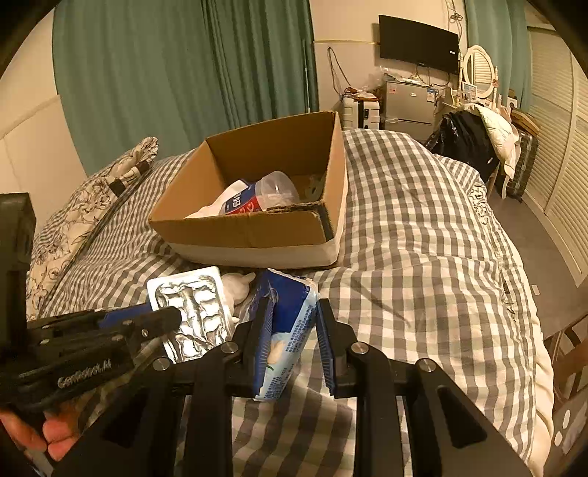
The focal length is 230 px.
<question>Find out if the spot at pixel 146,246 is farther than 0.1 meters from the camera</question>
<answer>yes</answer>
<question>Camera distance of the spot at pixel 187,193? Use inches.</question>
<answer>~11.8 inches</answer>
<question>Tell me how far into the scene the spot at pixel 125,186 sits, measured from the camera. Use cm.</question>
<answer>~46.3 centimeters</answer>
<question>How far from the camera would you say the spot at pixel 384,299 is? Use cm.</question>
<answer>~17.7 centimeters</answer>
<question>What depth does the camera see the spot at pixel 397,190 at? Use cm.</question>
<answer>~27.3 centimeters</answer>
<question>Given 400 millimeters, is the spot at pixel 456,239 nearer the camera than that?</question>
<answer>yes</answer>
